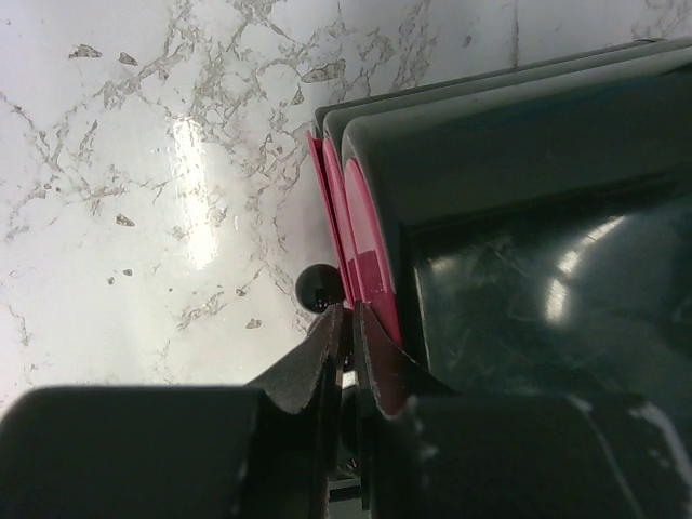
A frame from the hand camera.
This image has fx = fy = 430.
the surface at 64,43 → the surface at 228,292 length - 16.3 cm
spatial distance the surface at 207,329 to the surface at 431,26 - 23.7 cm
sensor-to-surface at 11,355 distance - 27.3 cm
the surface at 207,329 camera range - 28.8 cm
